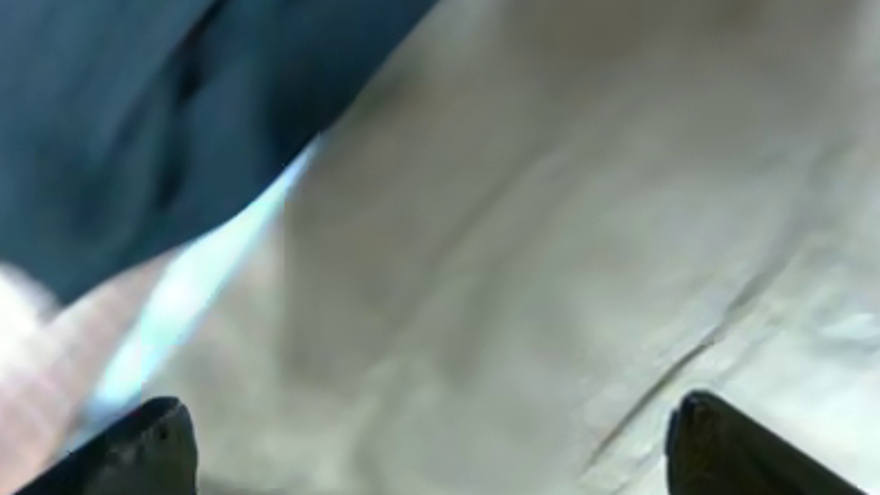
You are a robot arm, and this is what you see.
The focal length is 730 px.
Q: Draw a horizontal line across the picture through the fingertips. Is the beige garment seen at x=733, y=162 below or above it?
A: Above
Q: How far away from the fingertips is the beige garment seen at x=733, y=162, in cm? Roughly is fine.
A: Roughly 14 cm
